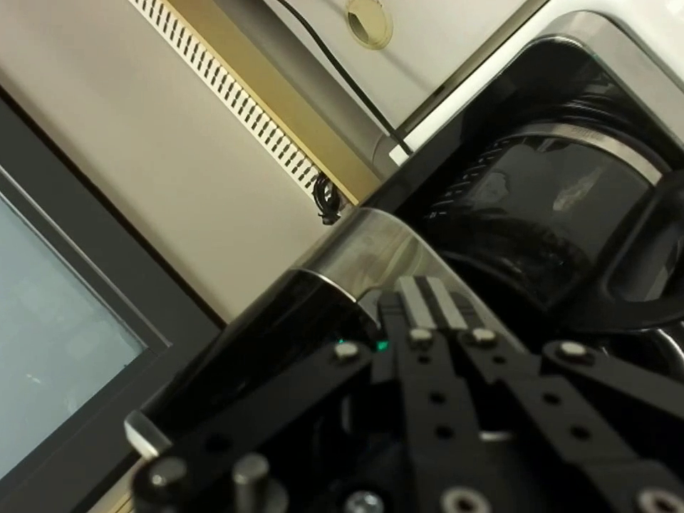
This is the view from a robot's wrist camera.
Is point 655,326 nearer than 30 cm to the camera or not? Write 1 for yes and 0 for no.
1
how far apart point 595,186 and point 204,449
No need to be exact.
27 cm
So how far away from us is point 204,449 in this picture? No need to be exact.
9 cm
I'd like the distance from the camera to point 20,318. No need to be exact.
56 cm
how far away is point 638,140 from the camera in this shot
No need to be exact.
31 cm
